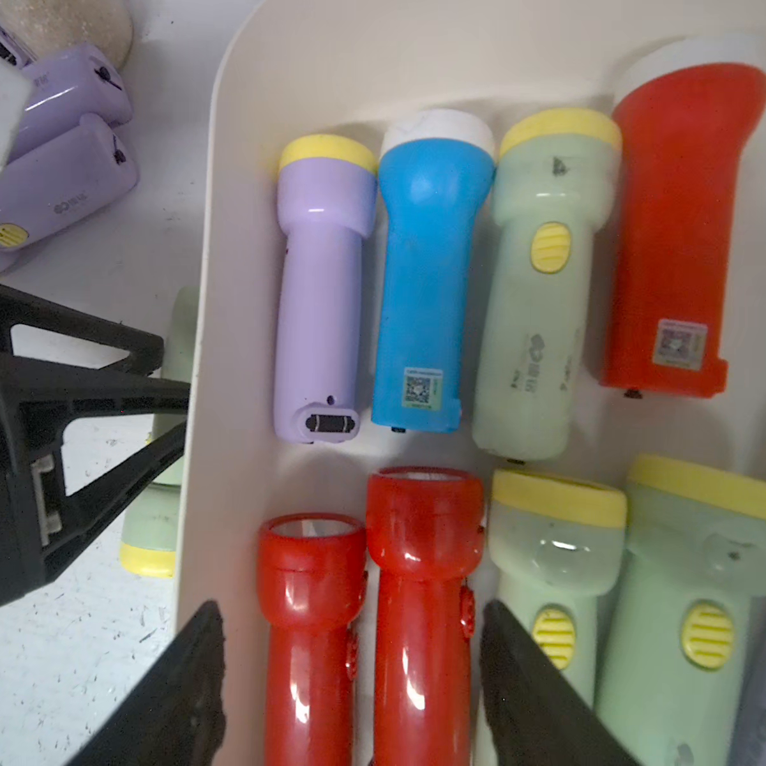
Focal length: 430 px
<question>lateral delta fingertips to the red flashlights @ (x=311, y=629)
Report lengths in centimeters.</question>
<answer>1.6 centimeters to the left</answer>
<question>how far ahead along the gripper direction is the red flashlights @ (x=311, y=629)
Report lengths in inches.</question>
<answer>roughly 1.6 inches</answer>
